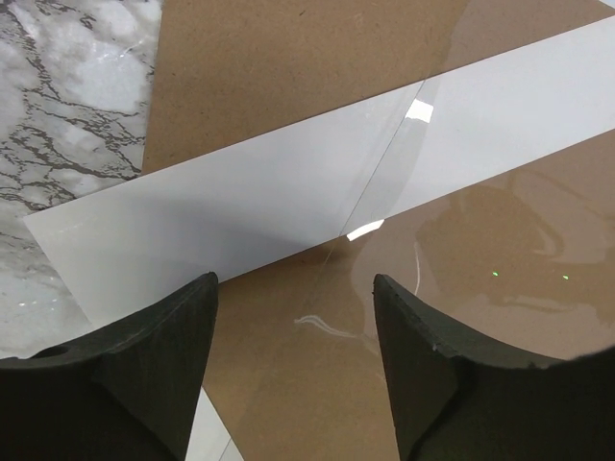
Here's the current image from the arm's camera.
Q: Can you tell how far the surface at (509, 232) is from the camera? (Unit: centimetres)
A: Around 18.7 centimetres
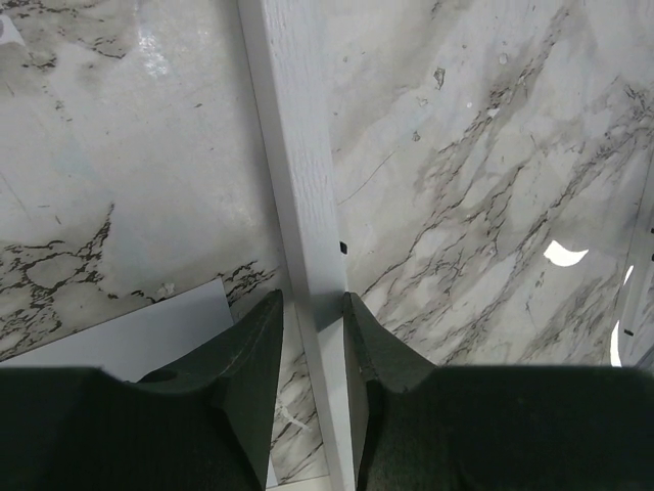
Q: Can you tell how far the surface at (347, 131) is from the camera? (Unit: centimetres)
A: Around 14.6 centimetres
